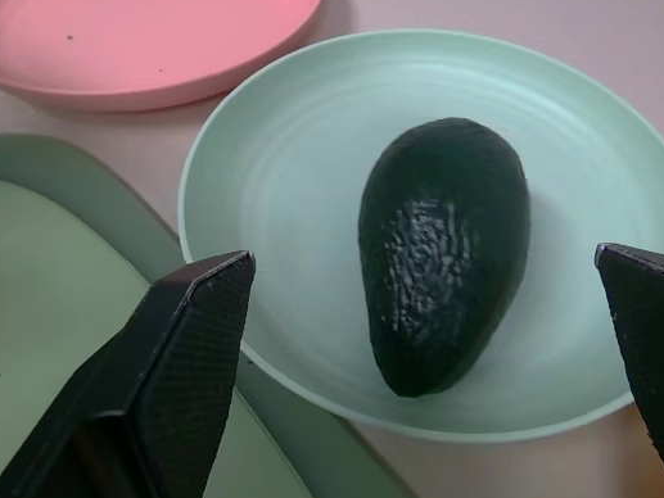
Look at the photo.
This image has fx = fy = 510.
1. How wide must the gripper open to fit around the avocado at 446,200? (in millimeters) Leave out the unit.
51
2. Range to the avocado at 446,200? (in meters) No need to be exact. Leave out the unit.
0.15
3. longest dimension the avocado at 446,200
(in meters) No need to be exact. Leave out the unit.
0.09
